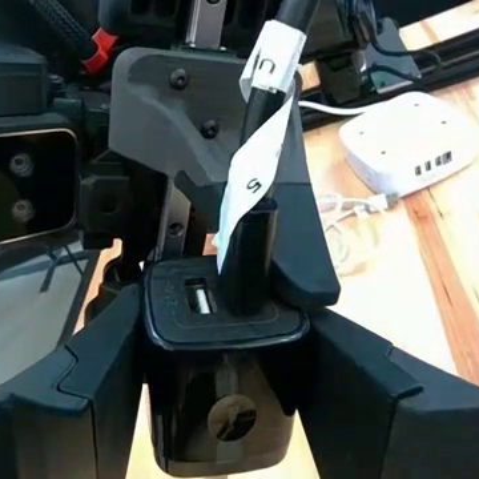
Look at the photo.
- To aim at the white label at [254, 147], where should the TCP go, across and up or down?
a: right: 0 cm and down: 4 cm
b: right: 0 cm and up: 4 cm
- b: right: 0 cm and up: 4 cm
- fingertips—the black wall adapter at [224, 366] distance?
- 3 cm
- How far am I from the black USB plug at [250, 260], measured at the fingertips?
- 3 cm
